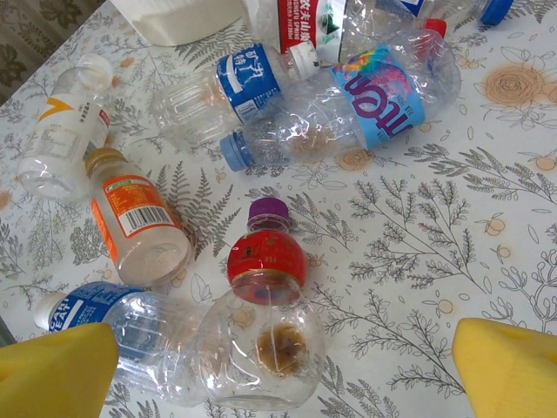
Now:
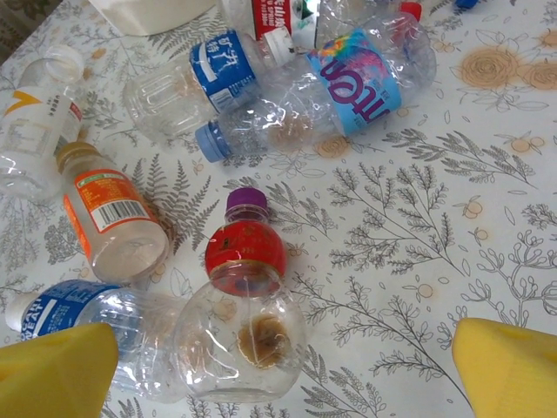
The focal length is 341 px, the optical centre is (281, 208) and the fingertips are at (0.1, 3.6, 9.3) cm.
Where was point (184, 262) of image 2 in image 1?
[204, 268]
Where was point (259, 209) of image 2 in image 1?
[281, 219]
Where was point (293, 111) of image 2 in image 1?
[317, 124]
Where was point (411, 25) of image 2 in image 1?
[436, 42]
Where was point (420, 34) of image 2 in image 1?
[446, 51]
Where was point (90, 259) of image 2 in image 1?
[117, 262]
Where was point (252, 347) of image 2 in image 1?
[273, 356]
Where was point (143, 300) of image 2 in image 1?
[164, 304]
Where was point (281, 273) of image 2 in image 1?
[301, 283]
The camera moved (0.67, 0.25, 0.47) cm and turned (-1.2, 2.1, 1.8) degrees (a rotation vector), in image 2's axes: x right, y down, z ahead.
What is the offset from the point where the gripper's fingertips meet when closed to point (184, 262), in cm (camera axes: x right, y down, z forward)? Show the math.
Same point in image 1: (204, 268)
Lens distortion: small
Corrected for the turn = (204, 268) rotated by (1.2, -2.1, -1.8) degrees = (193, 264)
Shift in x = 193 − 184 = 9 px, too small to triangulate
Depth by eye ≈ 28.7 cm
Right of the camera = (x − centre x) × depth / focal length = (184 − 281) × 28.7 / 341 = -8.2 cm
Down from the camera = (y − centre y) × depth / focal length = (262 − 208) × 28.7 / 341 = 4.5 cm
From the fingertips = (right, down, depth) − fingertips = (-8.2, 4.5, 28.7) − (0.1, 3.6, 9.3) = (-8.3, 0.9, 19.4) cm
Would the fingertips close on that exact spot? no
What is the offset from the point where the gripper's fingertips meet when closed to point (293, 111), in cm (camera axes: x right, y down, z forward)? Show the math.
Same point in image 1: (317, 124)
Lens distortion: small
Corrected for the turn = (317, 124) rotated by (1.2, -2.1, -1.8) degrees = (302, 116)
Shift in x = 302 − 293 = 9 px, too small to triangulate
Depth by eye ≈ 25.9 cm
Right of the camera = (x − centre x) × depth / focal length = (293 − 281) × 25.9 / 341 = 0.9 cm
Down from the camera = (y − centre y) × depth / focal length = (111 − 208) × 25.9 / 341 = -7.4 cm
From the fingertips = (right, down, depth) − fingertips = (0.9, -7.4, 25.9) − (0.1, 3.6, 9.3) = (0.8, -11.0, 16.6) cm
Would the fingertips close on that exact spot? no
